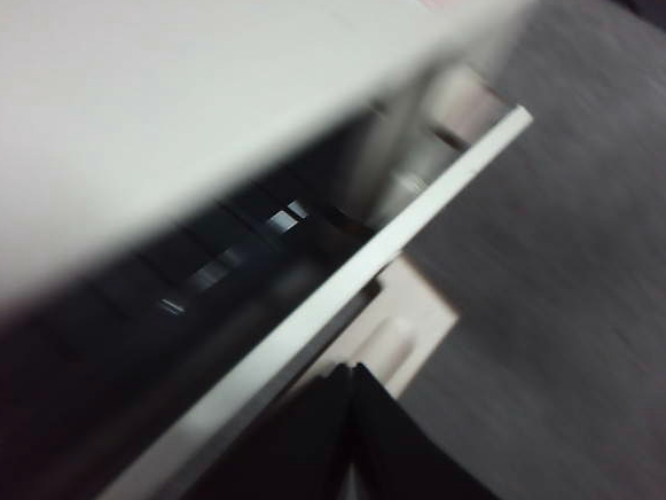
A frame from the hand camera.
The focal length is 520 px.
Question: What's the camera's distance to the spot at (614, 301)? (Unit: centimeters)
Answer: Approx. 38.7 cm

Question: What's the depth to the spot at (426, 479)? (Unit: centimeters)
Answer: Approx. 7.2 cm

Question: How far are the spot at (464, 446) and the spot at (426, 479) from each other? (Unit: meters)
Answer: Approx. 0.254 m

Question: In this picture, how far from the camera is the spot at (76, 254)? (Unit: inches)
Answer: Approx. 4.0 in

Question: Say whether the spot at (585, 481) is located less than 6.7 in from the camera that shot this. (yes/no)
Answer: No

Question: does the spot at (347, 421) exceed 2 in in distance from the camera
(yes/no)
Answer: Yes

